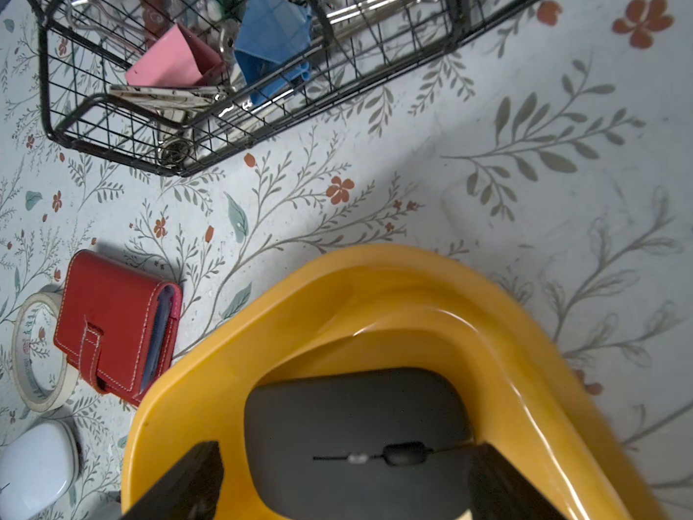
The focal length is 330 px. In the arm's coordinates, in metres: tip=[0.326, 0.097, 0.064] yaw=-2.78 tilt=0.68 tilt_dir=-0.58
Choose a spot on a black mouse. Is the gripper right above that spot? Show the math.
Black mouse: at (358, 442)
Where the gripper would land: (388, 418)
Error right in the picture ≈ -0.012 m
Error up in the picture ≈ -0.011 m
Picture right, in the arm's axes = (cos(yaw), sin(yaw)) = (cos(-2.78), sin(-2.78)) = (-0.935, -0.354)
Picture up, in the arm's axes = (-sin(yaw), cos(yaw)) = (0.354, -0.935)
Move = error right * picture right + error up * picture up = -0.012 * (-0.935, -0.354) + (-0.011) * (0.354, -0.935) = (0.007, 0.015) m
Goal = tip + move = (0.326, 0.097) + (0.007, 0.015) = (0.333, 0.112) m
Distance to move = sqrt(0.007^2 + 0.015^2) = 0.017 m
Lined up (within 0.02 m)? 0.017 < 0.02, so yes
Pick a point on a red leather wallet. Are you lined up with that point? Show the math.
Red leather wallet: at (120, 308)
Where the gripper would land: (388, 418)
Error right in the picture ≈ -0.177 m
Error up in the picture ≈ 0.036 m
Picture right, in the arm's axes = (cos(yaw), sin(yaw)) = (cos(-2.78), sin(-2.78)) = (-0.935, -0.354)
Picture up, in the arm's axes = (-sin(yaw), cos(yaw)) = (0.354, -0.935)
Move = error right * picture right + error up * picture up = -0.177 * (-0.935, -0.354) + 0.036 * (0.354, -0.935) = (0.178, 0.029) m
Goal = tip + move = (0.326, 0.097) + (0.178, 0.029) = (0.504, 0.126) m
Distance to move = sqrt(0.178^2 + 0.029^2) = 0.180 m
Lined up (within 0.02 m)? 0.180 >= 0.02, so no
